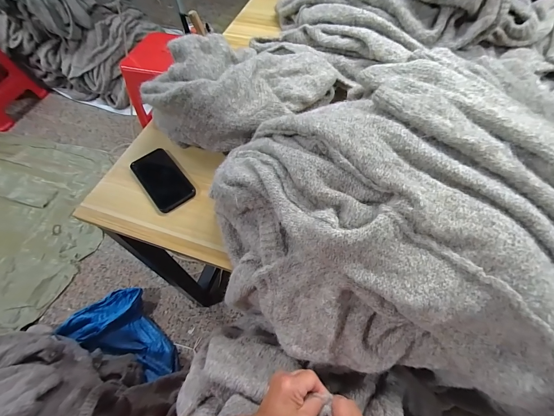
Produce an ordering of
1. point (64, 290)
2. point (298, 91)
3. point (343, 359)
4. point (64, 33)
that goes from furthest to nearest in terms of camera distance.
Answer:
point (64, 33) → point (64, 290) → point (298, 91) → point (343, 359)

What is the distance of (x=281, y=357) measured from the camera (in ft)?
1.44

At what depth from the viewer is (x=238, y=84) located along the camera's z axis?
0.53 m

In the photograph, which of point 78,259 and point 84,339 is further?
point 78,259

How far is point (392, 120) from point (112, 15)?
1940 millimetres

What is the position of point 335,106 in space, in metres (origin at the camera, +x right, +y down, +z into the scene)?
(0.100, -0.172, 0.479)

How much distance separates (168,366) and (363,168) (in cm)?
103.2

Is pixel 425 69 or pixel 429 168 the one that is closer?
pixel 429 168

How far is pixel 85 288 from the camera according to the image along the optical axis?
3.793 feet

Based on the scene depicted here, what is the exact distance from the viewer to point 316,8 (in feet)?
2.33

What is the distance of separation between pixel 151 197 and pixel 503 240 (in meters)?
0.56

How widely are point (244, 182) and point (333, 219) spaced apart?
151 millimetres

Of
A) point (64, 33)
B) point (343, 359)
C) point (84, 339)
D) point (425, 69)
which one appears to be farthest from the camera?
point (64, 33)

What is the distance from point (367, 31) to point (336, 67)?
0.09 meters

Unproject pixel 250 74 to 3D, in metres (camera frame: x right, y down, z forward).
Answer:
(-0.050, -0.254, 0.538)

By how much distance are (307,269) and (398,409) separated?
0.24 m

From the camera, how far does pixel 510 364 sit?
1.184 feet

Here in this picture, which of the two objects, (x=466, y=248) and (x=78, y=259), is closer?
(x=466, y=248)

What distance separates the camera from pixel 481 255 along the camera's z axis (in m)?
0.33

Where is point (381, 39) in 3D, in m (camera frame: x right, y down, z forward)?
(0.223, -0.360, 0.605)

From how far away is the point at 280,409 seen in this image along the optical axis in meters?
0.33

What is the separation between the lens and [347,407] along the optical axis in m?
0.35

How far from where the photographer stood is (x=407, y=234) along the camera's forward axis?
34.0cm
